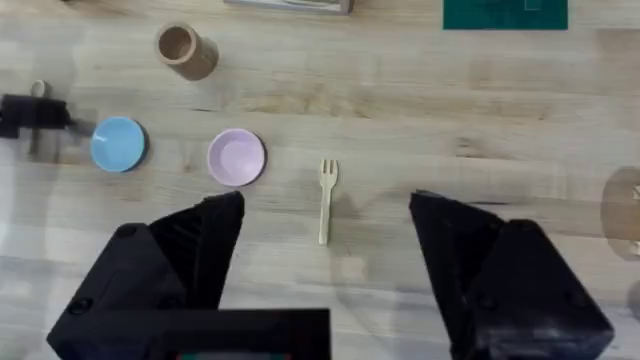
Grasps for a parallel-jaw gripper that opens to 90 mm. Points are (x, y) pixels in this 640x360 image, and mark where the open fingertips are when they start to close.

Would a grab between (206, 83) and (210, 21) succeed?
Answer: No

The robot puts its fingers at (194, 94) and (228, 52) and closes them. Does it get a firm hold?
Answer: No

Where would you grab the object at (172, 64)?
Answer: [[166, 75], [206, 33]]

